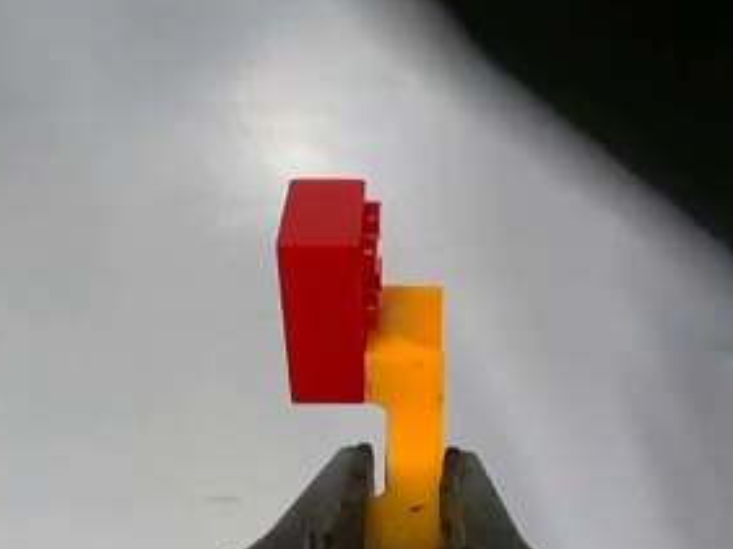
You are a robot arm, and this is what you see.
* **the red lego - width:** 12 mm
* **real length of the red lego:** 28 mm
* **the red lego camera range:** 122 mm
